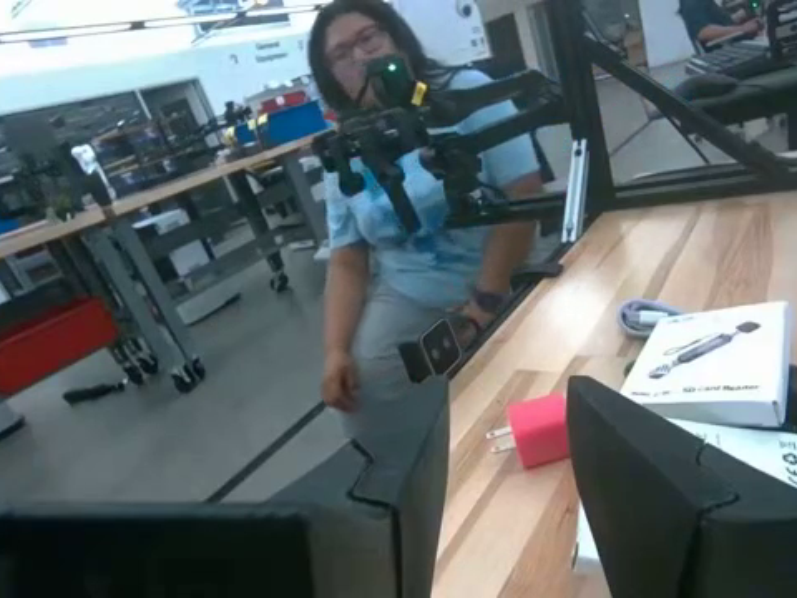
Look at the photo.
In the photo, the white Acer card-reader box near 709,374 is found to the right of the gripper.
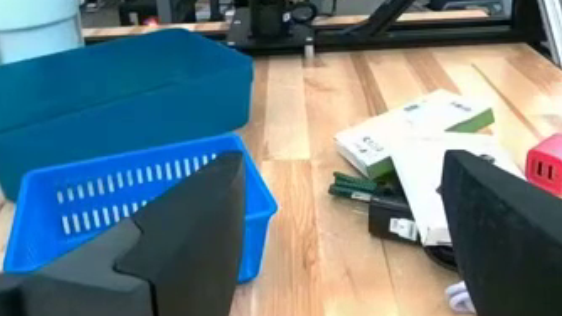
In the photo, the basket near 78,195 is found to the left of the gripper.
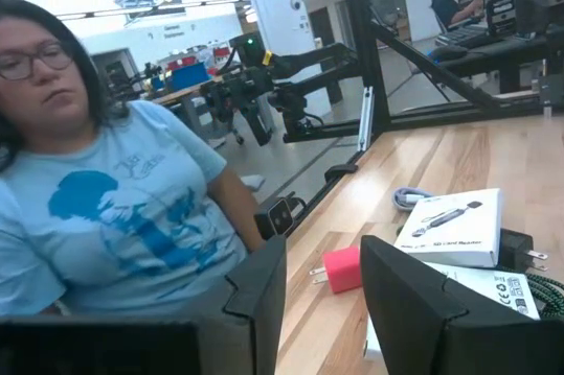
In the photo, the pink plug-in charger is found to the right of the gripper.
